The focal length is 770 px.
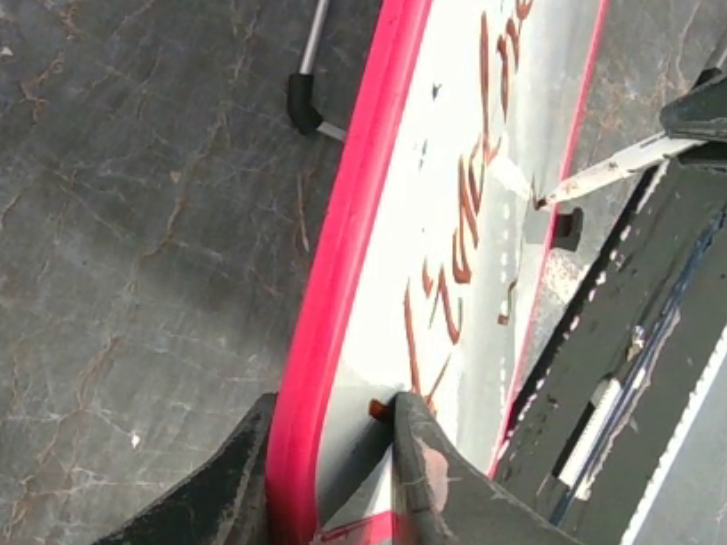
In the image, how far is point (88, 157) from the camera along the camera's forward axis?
292 mm

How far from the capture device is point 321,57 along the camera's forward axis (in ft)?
1.134

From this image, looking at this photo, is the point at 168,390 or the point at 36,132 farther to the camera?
the point at 168,390

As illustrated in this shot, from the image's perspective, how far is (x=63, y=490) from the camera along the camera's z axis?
0.939ft

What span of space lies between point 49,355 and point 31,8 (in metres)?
0.127

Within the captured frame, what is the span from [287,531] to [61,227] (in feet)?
0.765

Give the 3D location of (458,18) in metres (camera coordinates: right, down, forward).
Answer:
(0.016, -0.042, 0.132)

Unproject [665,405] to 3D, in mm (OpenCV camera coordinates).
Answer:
(186, 82, 475)

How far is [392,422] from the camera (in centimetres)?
14.3

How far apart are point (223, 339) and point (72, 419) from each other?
68 millimetres

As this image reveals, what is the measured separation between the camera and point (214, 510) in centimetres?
8.9

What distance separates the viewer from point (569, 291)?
0.432 m

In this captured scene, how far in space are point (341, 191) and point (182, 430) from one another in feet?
0.740

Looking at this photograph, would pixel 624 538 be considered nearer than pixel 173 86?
No

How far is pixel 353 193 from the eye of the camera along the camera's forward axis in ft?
0.362

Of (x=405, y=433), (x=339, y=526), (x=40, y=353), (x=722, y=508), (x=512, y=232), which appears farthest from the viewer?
(x=722, y=508)

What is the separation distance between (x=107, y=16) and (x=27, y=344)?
128mm

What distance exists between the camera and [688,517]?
49.1 cm

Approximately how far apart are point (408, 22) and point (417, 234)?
0.125 feet

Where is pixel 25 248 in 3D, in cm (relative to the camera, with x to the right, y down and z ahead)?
(-12.4, -0.9, 28.0)

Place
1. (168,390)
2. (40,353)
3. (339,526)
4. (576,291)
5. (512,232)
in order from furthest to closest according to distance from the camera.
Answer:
1. (576,291)
2. (168,390)
3. (40,353)
4. (512,232)
5. (339,526)

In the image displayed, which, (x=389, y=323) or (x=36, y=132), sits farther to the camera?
(x=36, y=132)

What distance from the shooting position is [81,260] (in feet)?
0.952
